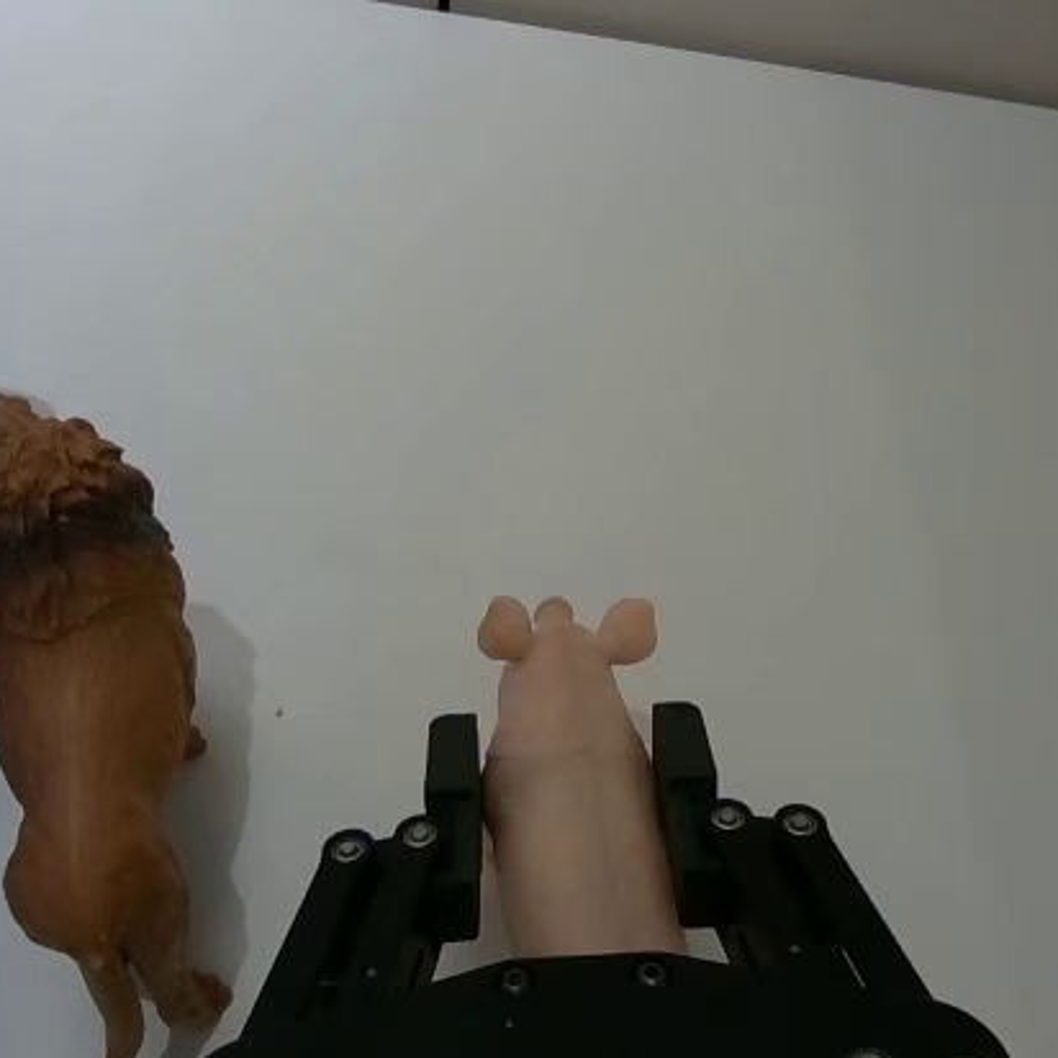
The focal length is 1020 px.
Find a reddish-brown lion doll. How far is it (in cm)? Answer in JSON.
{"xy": [83, 702], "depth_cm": 14.6}
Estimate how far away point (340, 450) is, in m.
0.246
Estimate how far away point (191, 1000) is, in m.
0.158
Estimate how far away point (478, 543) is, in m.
0.235
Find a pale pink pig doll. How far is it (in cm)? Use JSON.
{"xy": [568, 869], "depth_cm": 14.9}
